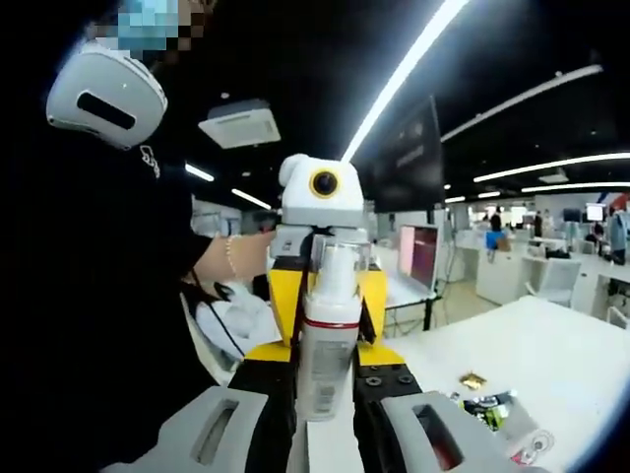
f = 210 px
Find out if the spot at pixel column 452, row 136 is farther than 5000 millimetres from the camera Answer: no
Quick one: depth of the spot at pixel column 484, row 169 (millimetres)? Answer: 4005
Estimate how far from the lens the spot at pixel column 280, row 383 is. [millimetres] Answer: 65
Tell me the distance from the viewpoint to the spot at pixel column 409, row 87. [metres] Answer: 1.865
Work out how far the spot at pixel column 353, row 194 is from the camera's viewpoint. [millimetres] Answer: 190
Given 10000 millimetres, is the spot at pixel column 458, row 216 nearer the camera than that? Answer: yes
